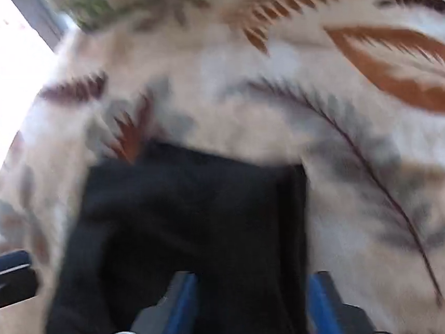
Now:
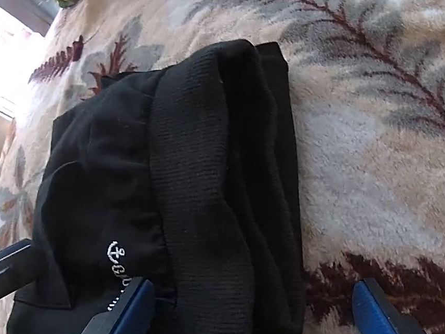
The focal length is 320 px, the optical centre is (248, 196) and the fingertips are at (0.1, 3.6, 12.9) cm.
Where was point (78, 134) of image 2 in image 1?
[127, 199]
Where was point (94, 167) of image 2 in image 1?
[146, 237]
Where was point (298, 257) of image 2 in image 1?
[304, 323]
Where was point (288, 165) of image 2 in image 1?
[302, 257]
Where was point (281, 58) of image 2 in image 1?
[305, 174]
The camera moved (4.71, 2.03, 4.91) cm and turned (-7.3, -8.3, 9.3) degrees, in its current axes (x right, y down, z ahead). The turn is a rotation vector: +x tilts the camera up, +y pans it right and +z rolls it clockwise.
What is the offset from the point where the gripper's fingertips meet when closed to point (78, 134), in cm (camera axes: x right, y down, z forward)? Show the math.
Same point in image 1: (127, 199)
Lens distortion: too large to triangulate
Depth by eye ≈ 14.8 cm
Right of the camera ≈ -8.9 cm
Down from the camera ≈ -3.2 cm
Offset = (right, down, depth) - fingertips = (-8.9, -3.2, 14.8) - (0.1, 3.6, 12.9) = (-9.0, -6.8, 1.9) cm
Would closing now pinch that exact spot? no
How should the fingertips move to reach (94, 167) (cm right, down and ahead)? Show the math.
Same point in image 1: (146, 237)
Lens distortion: too large to triangulate
Depth by eye ≈ 13.6 cm
Right of the camera ≈ -7.2 cm
Down from the camera ≈ -1.3 cm
Offset = (right, down, depth) - fingertips = (-7.2, -1.3, 13.6) - (0.1, 3.6, 12.9) = (-7.3, -4.9, 0.7) cm
Would closing now pinch that exact spot? no
